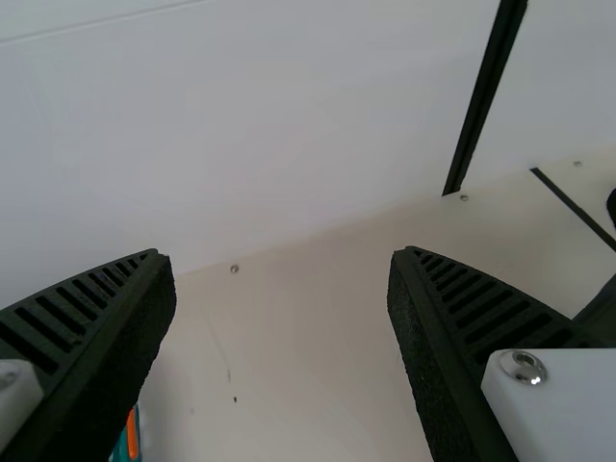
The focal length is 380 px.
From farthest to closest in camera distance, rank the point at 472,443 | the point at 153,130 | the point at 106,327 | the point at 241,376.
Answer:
the point at 241,376 > the point at 153,130 > the point at 106,327 > the point at 472,443

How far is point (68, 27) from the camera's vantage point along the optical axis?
330 mm

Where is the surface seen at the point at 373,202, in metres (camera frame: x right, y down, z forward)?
(0.114, -0.039, 0.650)

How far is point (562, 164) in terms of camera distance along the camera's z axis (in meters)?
0.732

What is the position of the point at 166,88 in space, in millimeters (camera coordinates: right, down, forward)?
(-149, -145, 395)

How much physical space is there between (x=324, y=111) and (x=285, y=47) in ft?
0.331

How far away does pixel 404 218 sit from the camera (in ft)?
2.207

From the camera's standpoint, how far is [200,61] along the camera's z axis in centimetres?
38.5

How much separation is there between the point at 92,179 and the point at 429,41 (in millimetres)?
439

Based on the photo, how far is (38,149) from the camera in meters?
0.402

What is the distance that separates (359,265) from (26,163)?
46.6 cm

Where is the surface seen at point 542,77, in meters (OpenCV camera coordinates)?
(0.346, -0.218, 0.549)

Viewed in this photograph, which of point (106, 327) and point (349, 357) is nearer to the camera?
point (106, 327)

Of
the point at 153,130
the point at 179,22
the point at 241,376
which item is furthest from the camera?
the point at 241,376

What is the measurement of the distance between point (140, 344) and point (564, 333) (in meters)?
0.098

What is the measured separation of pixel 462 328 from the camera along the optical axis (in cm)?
8.5

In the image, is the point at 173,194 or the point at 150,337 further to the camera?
the point at 173,194

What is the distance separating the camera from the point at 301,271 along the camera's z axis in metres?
0.616

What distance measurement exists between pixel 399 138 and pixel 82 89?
15.95 inches

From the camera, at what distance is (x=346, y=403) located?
1.607ft

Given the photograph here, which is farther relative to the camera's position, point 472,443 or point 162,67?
point 162,67

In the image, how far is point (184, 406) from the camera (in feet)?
1.633
